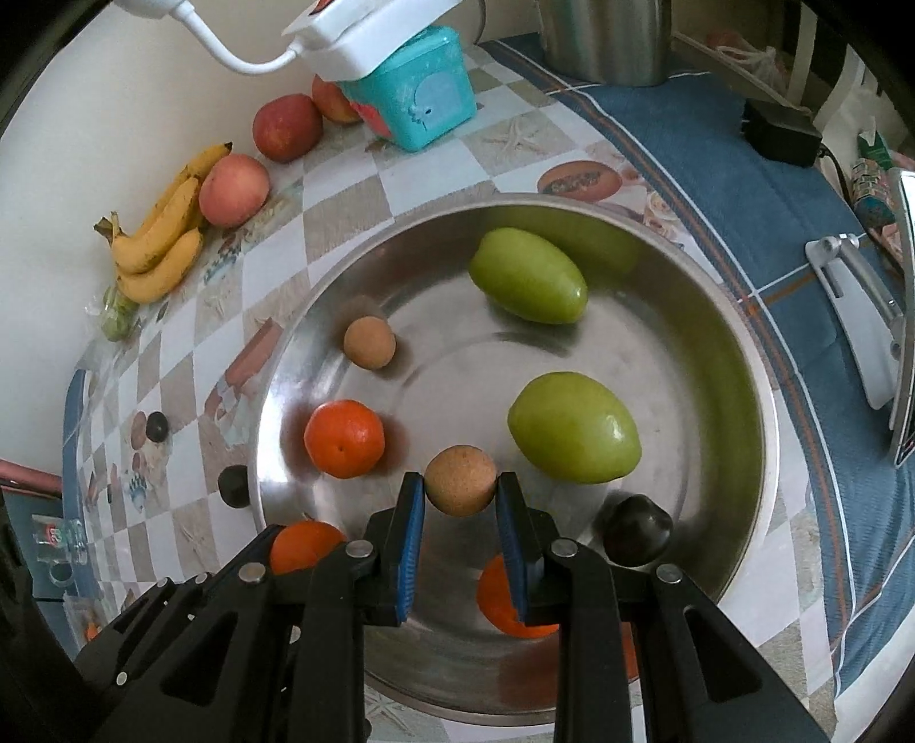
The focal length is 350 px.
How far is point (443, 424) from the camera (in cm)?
16.5
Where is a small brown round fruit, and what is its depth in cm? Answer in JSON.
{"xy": [461, 480], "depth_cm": 11.3}
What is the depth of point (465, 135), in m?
0.210
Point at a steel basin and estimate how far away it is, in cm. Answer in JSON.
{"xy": [755, 411], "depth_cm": 9.7}
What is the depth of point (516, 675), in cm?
11.4
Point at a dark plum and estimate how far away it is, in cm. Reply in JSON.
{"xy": [637, 531], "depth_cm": 11.0}
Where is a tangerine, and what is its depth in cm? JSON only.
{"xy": [342, 438], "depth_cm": 14.6}
